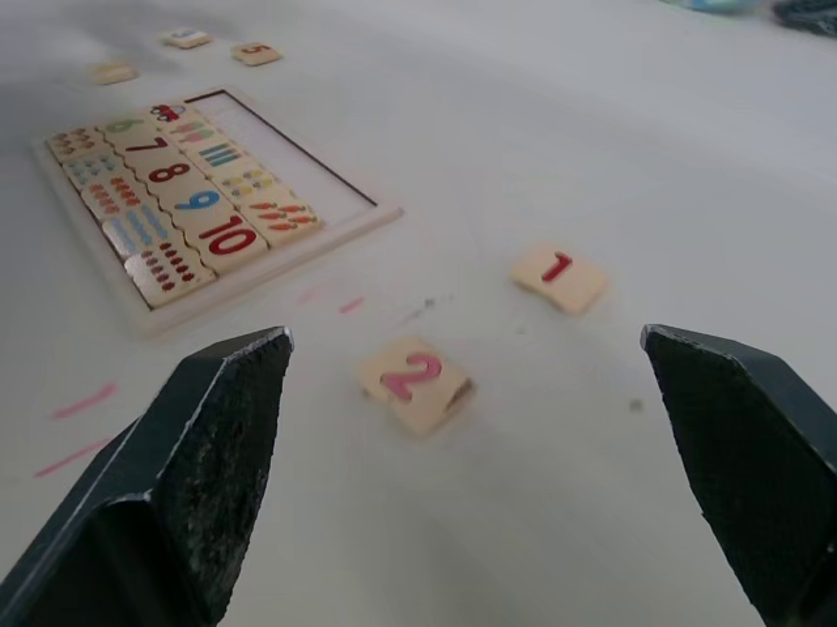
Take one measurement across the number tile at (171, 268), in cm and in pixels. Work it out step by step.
Real size: about 2.8 cm
Edges: (136, 286), (198, 255)
Apparent size = sqrt((198 - 136)^2 + (286 - 255)^2) = 69 px
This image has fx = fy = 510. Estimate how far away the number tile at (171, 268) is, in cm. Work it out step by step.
Distance from the camera = focal length * real size / apparent size = 510 * 2.8 / 69 = 20.7 cm
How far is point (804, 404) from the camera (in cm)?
6.5
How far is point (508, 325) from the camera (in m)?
0.20
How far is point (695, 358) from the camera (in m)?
0.08
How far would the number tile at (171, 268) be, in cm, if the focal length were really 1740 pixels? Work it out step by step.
Distance from the camera = focal length * real size / apparent size = 1740 * 2.8 / 69 = 70.6 cm
